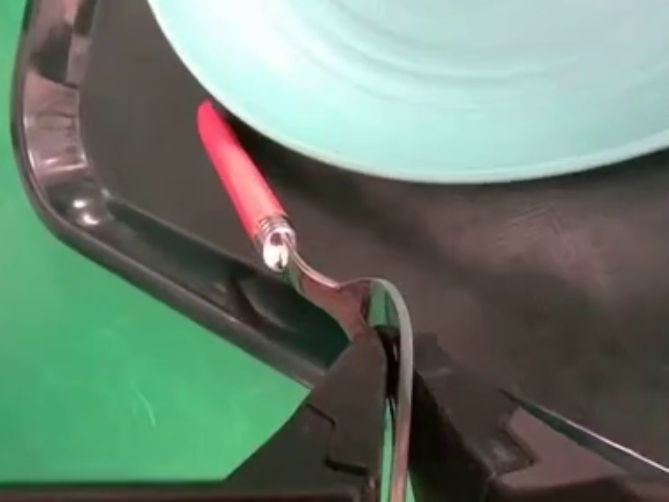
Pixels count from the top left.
Question: Estimate the distance from the camera to the fork at [251, 202]. Report lengths in cm.
Answer: 16.7

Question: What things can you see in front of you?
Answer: A plate, a red-handled utensil and a tray.

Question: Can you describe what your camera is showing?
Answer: Your dark gripper is at the metal end of a red-handled utensil, beside a pale turquoise plate on a black tray.

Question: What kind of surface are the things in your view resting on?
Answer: They are on a black tray, which sits on a green surface.

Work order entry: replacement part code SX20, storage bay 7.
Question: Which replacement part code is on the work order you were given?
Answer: SX20

Question: camera to the spot at [64, 466] distance pls
Report lengths in cm.
Answer: 27.9

